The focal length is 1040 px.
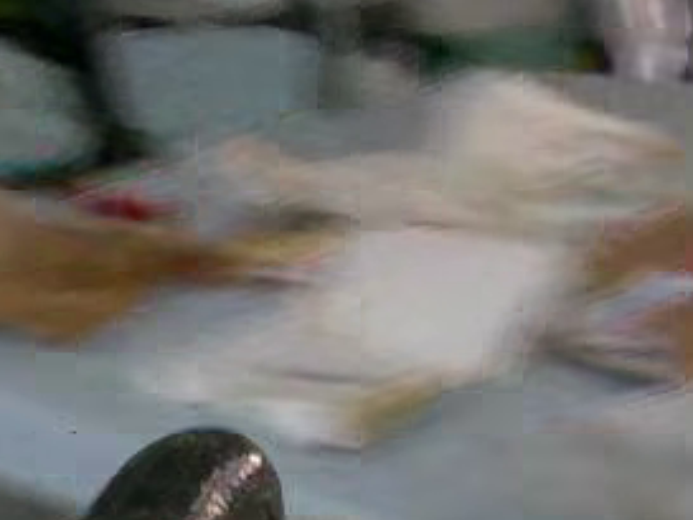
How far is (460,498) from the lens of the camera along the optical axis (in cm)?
32.3

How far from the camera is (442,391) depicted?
0.388 metres

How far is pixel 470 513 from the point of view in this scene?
1.041 feet

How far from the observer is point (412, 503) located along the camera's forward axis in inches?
13.03

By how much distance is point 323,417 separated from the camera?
0.376 meters

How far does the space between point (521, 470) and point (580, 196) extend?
222 millimetres

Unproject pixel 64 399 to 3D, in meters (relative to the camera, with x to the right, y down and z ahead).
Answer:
(-0.110, 0.056, 0.428)

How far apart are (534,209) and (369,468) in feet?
0.753

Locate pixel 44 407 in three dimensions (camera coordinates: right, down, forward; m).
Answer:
(-0.119, 0.060, 0.433)

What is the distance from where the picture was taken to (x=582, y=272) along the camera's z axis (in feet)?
1.569

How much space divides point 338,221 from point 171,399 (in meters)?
0.185

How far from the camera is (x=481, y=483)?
330 mm

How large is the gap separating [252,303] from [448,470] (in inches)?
7.28

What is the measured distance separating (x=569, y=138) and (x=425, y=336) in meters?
0.153

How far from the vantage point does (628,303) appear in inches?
17.89

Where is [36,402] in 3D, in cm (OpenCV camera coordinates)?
(-12.3, 5.8, 43.7)

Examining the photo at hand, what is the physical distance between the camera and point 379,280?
0.482 metres

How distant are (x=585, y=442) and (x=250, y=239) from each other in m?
0.261
